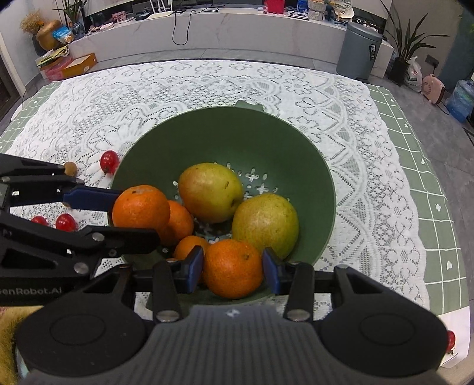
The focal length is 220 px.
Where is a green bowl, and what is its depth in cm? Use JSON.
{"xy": [269, 154], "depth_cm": 24.9}
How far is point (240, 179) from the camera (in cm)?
27.8
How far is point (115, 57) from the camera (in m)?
1.477
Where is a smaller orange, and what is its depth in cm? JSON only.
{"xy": [180, 226], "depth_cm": 20.5}
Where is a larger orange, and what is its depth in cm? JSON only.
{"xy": [233, 270], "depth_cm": 13.2}
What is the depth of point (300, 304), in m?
0.063
